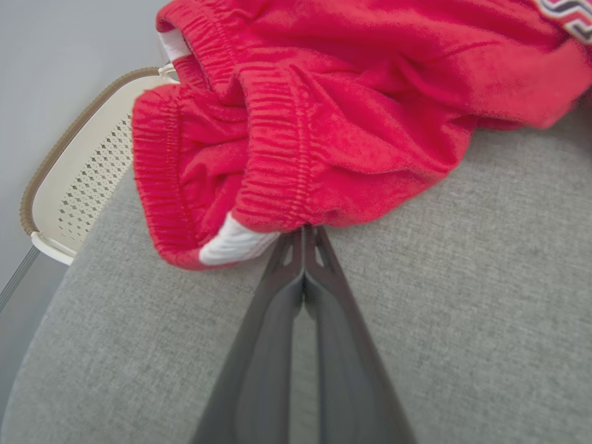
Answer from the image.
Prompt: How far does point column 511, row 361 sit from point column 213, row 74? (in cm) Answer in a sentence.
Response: Between point column 213, row 74 and point column 511, row 361, the distance is 14.8cm.

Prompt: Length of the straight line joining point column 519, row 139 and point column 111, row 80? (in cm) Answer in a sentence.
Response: In the real scene, point column 519, row 139 and point column 111, row 80 are separated by 53.5cm, point to point.

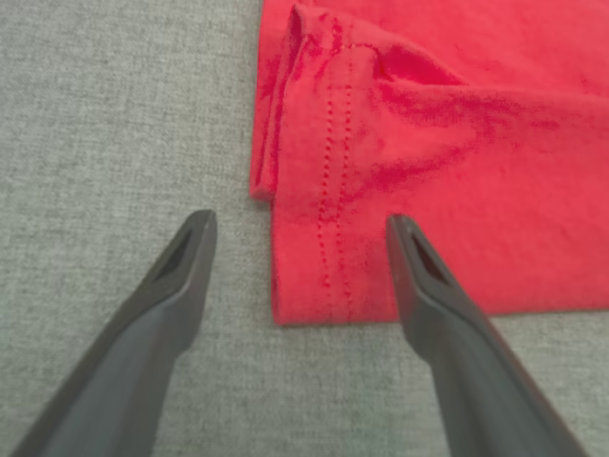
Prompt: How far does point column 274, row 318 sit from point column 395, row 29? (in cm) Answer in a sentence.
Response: Between point column 395, row 29 and point column 274, row 318, the distance is 10.5cm.

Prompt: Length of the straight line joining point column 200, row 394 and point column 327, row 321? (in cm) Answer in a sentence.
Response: In the real scene, point column 200, row 394 and point column 327, row 321 are separated by 3.5cm, point to point.

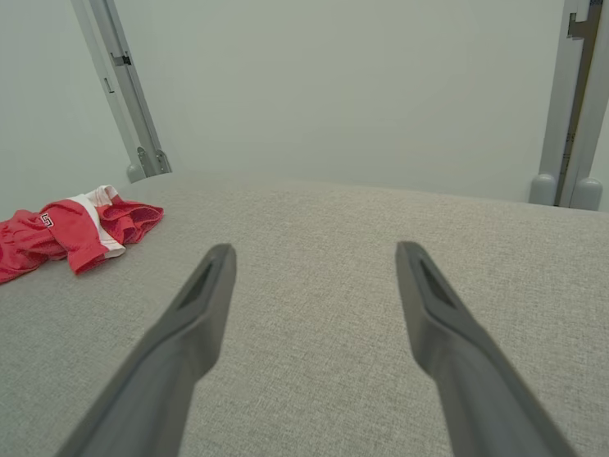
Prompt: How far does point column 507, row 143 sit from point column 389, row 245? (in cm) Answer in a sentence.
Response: Between point column 389, row 245 and point column 507, row 143, the distance is 49.3cm.

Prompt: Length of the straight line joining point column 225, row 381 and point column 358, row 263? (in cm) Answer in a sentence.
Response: In the real scene, point column 225, row 381 and point column 358, row 263 are separated by 14.7cm, point to point.

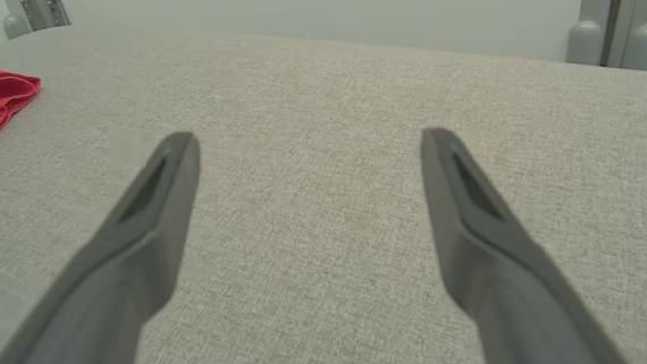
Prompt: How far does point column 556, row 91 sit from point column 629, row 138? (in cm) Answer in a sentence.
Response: Between point column 629, row 138 and point column 556, row 91, the distance is 6.4cm.

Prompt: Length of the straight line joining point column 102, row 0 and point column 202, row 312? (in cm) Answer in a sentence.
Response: In the real scene, point column 102, row 0 and point column 202, row 312 are separated by 95.0cm, point to point.

